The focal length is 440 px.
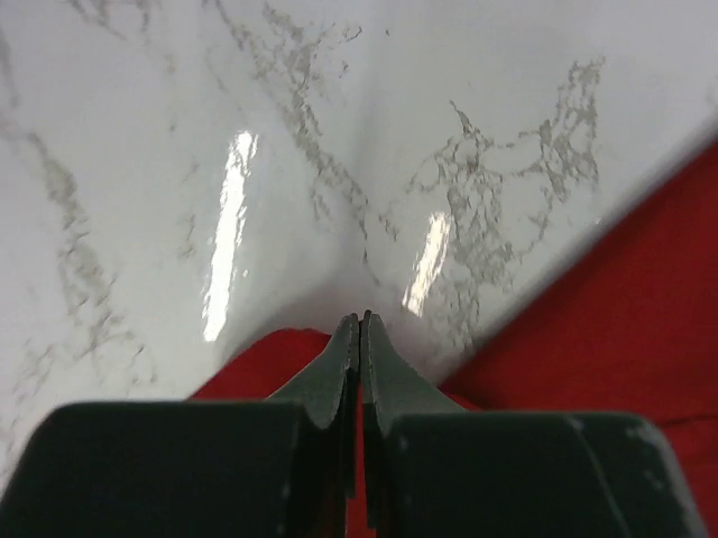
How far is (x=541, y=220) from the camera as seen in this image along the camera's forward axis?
179 mm

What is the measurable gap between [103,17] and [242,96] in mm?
50

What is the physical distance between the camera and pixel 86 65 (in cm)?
14.9

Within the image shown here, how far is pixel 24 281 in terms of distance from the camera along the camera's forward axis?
0.175 meters

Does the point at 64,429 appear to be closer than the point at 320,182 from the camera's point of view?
Yes

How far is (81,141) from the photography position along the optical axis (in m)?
0.157

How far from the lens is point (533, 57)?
0.512 ft

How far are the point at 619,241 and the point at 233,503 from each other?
0.631 ft

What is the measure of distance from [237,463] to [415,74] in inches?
6.02

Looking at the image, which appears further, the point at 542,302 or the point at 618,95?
the point at 542,302

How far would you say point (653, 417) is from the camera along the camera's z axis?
205mm

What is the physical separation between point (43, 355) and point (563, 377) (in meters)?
0.231

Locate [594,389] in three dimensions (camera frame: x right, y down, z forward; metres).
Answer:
(0.106, 0.055, 0.202)

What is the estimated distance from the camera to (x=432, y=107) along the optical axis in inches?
6.32

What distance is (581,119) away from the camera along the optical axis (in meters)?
0.165

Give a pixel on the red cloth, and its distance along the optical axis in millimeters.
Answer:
(265,359), 184 millimeters

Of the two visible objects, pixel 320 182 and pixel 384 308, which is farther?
pixel 384 308

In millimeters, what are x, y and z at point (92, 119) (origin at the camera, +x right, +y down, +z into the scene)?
(-97, -54, 155)
